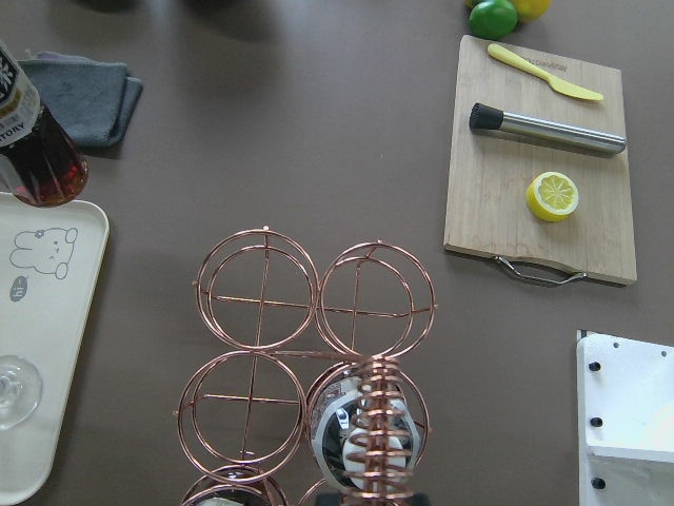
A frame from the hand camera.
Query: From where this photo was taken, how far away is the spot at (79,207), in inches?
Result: It's about 21.6 inches away.
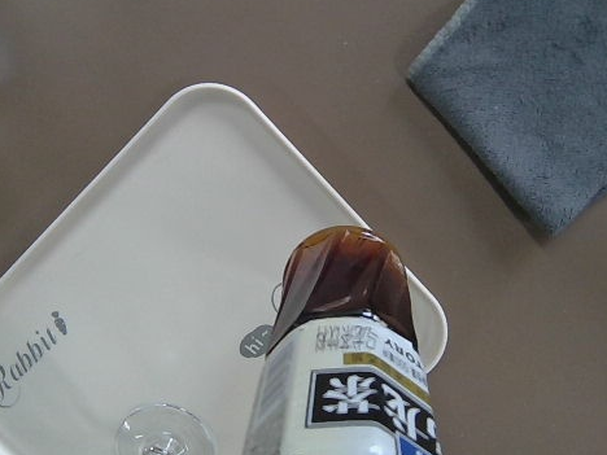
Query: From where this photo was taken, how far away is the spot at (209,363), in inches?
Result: It's about 15.2 inches away.
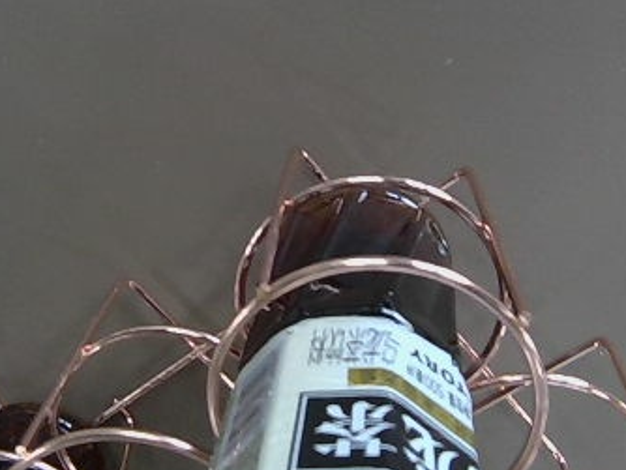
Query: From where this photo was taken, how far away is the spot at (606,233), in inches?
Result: It's about 13.9 inches away.
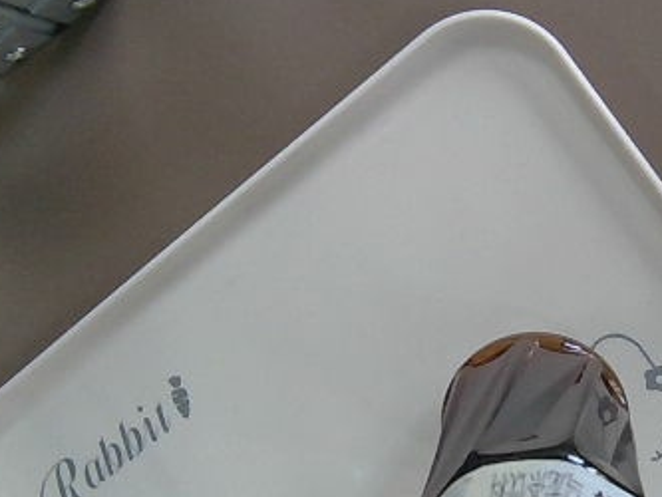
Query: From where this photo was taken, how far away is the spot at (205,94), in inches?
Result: It's about 14.1 inches away.
